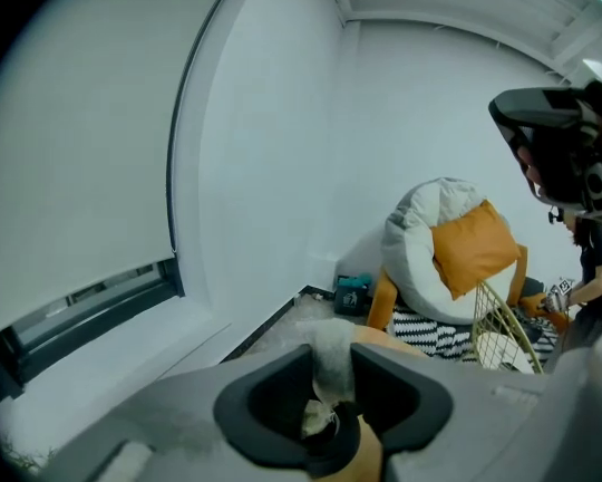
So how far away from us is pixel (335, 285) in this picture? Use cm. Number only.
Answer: 144.9
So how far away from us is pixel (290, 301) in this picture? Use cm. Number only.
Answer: 125.3
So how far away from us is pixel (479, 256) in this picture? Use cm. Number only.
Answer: 54.6
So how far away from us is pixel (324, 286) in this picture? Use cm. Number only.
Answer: 148.3
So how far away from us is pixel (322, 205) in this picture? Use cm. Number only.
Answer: 138.8
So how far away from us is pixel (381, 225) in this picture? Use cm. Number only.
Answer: 122.1
